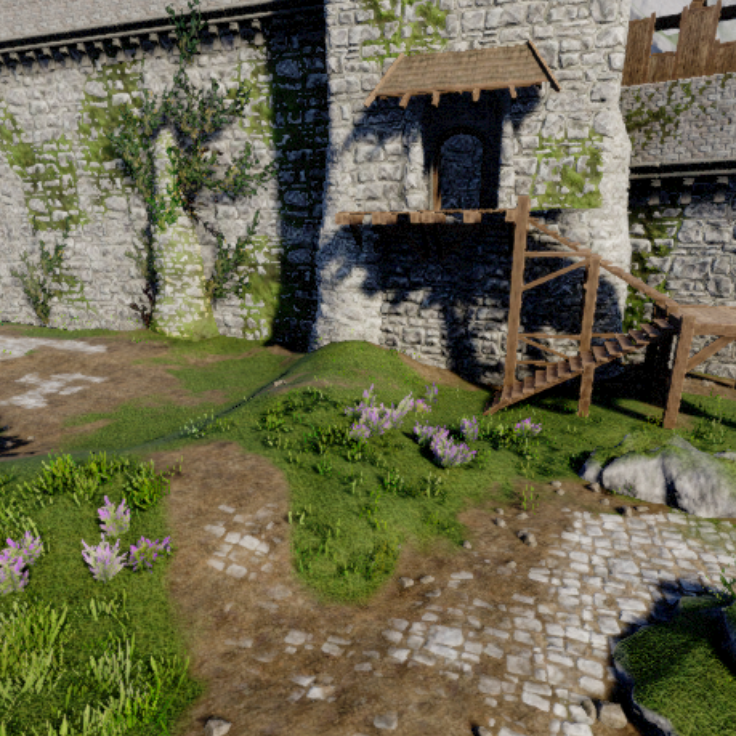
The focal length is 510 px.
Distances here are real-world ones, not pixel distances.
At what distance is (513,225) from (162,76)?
58.3 ft

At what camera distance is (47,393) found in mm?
18750

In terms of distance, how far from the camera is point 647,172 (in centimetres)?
1862

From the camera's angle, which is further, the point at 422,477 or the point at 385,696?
the point at 422,477

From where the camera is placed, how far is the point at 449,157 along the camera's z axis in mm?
26213

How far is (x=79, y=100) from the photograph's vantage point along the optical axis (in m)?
26.3

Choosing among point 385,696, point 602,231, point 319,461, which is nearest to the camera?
point 385,696

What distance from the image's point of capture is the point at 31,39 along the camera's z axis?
25726 mm

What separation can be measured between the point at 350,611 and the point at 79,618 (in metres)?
3.95

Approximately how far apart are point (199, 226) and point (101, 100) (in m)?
7.30

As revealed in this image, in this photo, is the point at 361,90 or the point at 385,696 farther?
the point at 361,90

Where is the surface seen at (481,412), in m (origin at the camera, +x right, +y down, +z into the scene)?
(3.56, 1.45, 15.81)

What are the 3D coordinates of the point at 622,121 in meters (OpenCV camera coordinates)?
(9.01, -8.60, 18.66)

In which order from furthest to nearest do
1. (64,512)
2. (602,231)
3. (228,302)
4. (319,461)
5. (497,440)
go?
(228,302) > (602,231) > (497,440) > (319,461) > (64,512)

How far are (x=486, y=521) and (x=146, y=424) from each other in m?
11.4

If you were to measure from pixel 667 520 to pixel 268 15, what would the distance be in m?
23.2

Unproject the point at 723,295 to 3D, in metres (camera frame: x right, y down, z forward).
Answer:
(12.76, -2.51, 18.31)

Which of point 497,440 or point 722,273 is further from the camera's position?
point 722,273

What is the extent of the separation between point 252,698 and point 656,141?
67.1ft

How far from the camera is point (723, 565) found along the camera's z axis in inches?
351

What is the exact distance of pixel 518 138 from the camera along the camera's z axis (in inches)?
702

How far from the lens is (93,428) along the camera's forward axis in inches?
628

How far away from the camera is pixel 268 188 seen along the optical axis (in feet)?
79.5
